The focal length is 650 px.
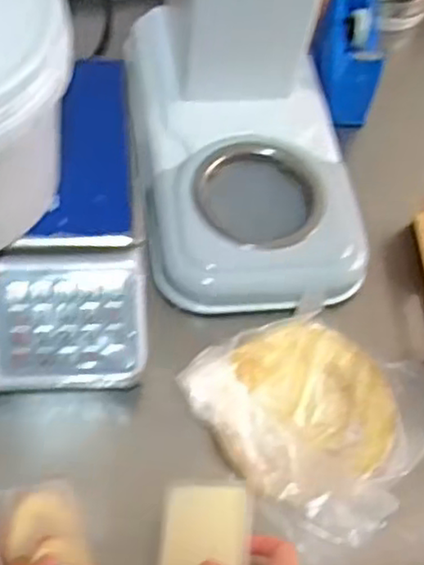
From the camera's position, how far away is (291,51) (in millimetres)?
739

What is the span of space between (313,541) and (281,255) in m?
0.292

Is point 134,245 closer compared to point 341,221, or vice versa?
point 134,245

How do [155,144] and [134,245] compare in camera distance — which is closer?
[134,245]

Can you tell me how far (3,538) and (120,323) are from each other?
0.696 feet

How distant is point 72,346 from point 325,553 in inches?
11.85

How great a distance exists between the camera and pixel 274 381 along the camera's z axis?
0.628 meters

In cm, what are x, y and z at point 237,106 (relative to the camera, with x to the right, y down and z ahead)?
(2.6, -19.0, 78.6)

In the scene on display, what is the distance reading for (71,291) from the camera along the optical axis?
58.0 centimetres

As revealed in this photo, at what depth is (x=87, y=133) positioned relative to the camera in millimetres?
652

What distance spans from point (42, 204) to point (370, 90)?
1.390 ft

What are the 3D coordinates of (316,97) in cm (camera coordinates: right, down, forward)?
(11.5, -20.2, 79.9)

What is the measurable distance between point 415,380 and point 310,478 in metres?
0.144

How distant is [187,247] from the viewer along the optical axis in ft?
2.251

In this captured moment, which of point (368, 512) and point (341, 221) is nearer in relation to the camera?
point (368, 512)

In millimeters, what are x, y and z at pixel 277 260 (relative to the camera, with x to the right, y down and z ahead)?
(66, -19, 702)

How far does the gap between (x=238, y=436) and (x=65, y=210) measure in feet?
0.833

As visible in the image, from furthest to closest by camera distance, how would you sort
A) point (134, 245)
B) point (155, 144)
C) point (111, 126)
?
point (155, 144)
point (111, 126)
point (134, 245)

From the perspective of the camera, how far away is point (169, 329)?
70.4 centimetres

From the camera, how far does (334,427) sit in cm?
60.8

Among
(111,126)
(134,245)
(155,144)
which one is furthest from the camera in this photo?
(155,144)

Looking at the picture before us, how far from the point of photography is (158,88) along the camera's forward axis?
77.6cm

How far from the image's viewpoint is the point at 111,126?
660 millimetres
